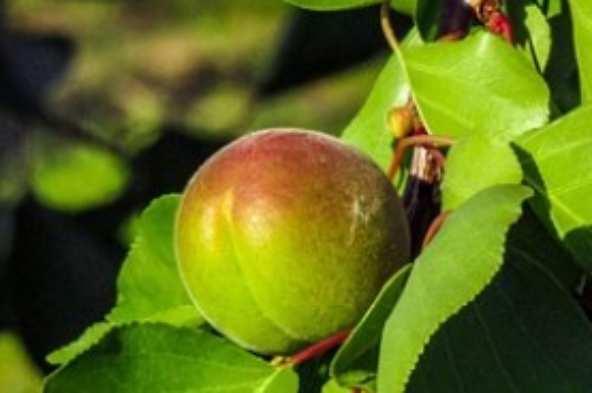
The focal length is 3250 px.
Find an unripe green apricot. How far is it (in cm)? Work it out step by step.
Pixel: (287, 238)
Endpoints: (182, 283), (396, 193)
Apparent size = √((396 - 182)² + (283 - 193)²) = 232 px
Real size ≈ 4.2 cm
Distance = focal length × real size / apparent size = 3250 × 4.2 / 232 = 58.8 cm
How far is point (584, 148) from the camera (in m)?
0.570
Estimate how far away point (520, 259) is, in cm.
57.4
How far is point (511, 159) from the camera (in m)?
0.573
